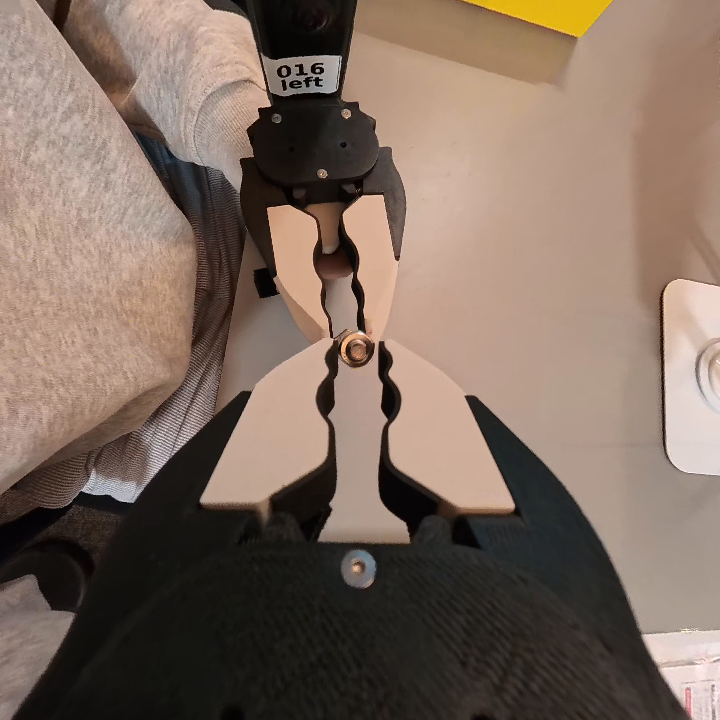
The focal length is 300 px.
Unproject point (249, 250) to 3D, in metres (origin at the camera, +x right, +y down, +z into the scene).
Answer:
(-0.106, -0.105, 0.288)

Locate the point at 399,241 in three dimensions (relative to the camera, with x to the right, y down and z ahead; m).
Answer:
(0.023, -0.069, 0.175)

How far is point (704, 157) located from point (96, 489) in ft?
2.81

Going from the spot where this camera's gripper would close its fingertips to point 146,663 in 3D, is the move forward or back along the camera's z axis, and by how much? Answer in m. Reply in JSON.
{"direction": "back", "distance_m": 0.105}

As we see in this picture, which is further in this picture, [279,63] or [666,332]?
[666,332]

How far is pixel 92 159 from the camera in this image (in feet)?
0.58

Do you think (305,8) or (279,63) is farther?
(279,63)

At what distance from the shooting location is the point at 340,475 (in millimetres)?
281

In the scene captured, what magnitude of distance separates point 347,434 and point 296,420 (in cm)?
20.9

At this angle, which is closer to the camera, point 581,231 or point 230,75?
point 230,75

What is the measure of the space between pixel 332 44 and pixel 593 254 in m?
0.36

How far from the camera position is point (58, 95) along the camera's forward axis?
0.16 metres

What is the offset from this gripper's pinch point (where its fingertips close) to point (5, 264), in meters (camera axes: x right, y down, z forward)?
(-0.182, -0.042, 0.010)

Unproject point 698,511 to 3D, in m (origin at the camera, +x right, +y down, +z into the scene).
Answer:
(0.382, 0.171, 0.342)

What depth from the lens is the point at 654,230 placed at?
1.236ft

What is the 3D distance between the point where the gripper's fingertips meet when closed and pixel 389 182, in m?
0.11

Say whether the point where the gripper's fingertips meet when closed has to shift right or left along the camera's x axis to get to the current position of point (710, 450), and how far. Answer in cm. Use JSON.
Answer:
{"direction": "right", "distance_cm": 40.6}

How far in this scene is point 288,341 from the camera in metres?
0.29

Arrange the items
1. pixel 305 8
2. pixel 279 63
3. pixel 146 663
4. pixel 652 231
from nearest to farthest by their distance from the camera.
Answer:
pixel 146 663 → pixel 305 8 → pixel 279 63 → pixel 652 231

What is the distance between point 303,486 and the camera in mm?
68

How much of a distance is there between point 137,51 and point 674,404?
0.62 metres

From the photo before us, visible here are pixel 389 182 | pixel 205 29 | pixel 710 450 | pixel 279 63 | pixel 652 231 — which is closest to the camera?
pixel 279 63

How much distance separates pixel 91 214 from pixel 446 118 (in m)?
0.36

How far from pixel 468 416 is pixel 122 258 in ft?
0.79

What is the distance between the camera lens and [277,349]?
11.17 inches

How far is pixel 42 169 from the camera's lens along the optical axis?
0.16 m

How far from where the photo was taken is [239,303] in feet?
0.93
